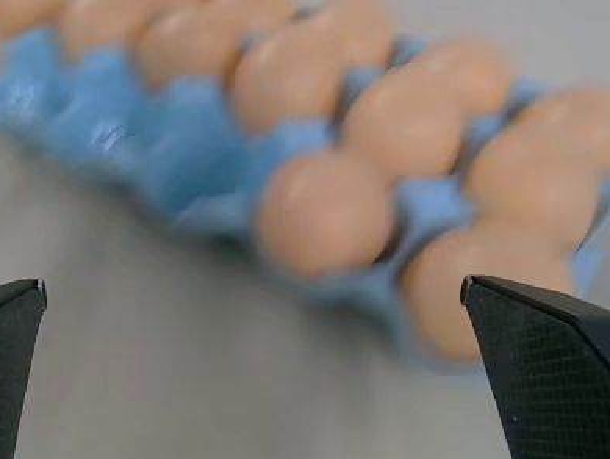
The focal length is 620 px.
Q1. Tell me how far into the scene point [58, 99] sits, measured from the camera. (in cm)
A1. 24.9 centimeters

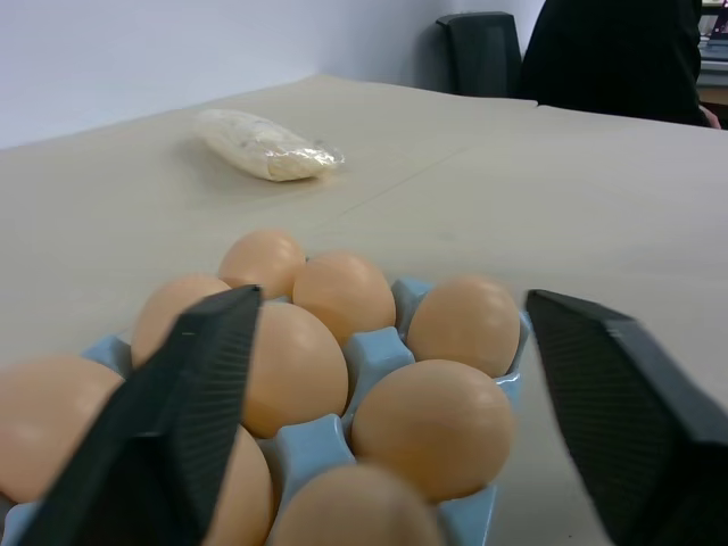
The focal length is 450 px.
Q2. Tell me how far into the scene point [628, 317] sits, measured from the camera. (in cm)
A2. 7.7 centimeters

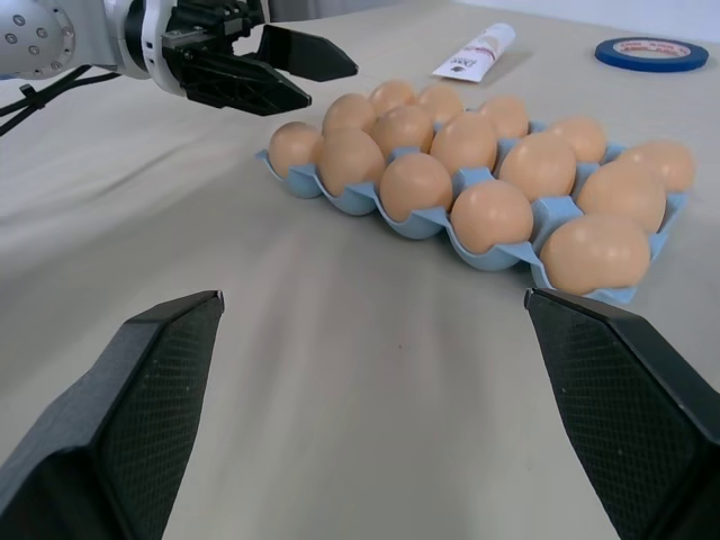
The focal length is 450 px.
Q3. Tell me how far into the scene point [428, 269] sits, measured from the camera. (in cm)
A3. 24.7 centimeters

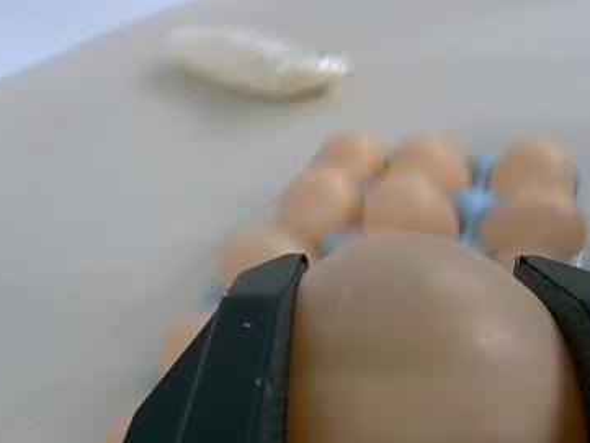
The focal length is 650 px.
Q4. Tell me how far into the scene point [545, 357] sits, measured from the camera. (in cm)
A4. 7.4 centimeters

